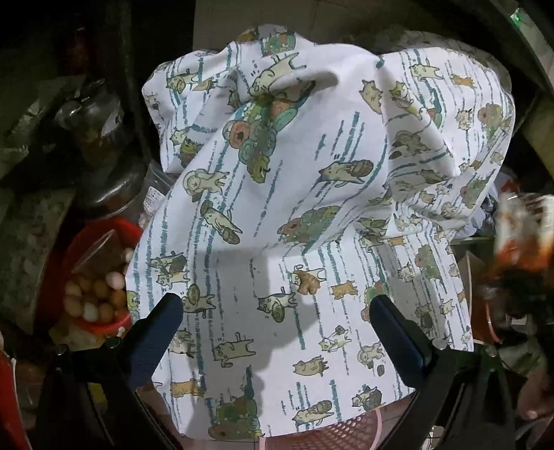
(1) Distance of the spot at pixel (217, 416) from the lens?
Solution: About 18.3 cm
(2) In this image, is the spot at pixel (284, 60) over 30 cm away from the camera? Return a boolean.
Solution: False
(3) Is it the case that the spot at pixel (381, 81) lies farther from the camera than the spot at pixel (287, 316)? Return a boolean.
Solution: False
